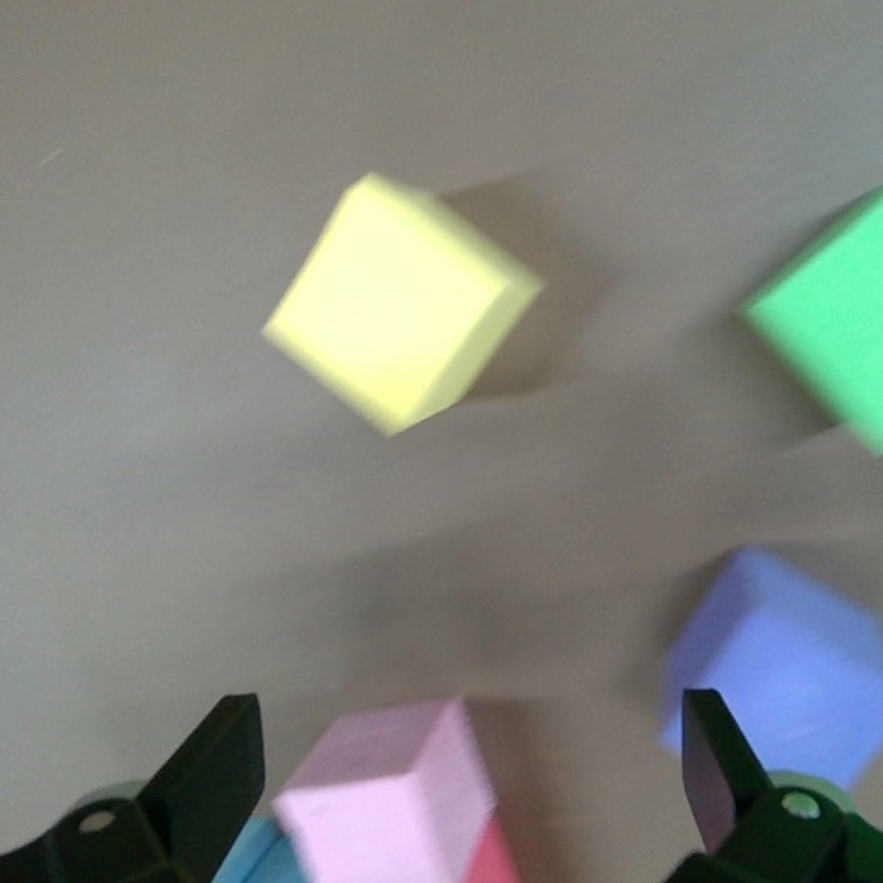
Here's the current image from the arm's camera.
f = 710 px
[request] I need to line up with the purple cube seen at [812, 672]. How far sideways? Use a full sentence.
[reply] The lateral offset of the purple cube seen at [812, 672] from the gripper fingertips is 4.2 inches right.
[request] how far to strafe and how far to raise or lower to aim at the pink block seen at [390, 801]
Use a full sentence.
[reply] To point right at the pink block seen at [390, 801], I need to shift 1.5 inches left and 3.8 inches down.
[request] Moving forward 5 inches along where it's aimed, does the hand stay short of the purple cube seen at [812, 672]?
[reply] No
[request] Approach-axis distance from fingertips to the pink block seen at [390, 801], please. Use a full sentence.
[reply] In the gripper's forward direction, the gap from the tips to the pink block seen at [390, 801] measures 4.3 inches.
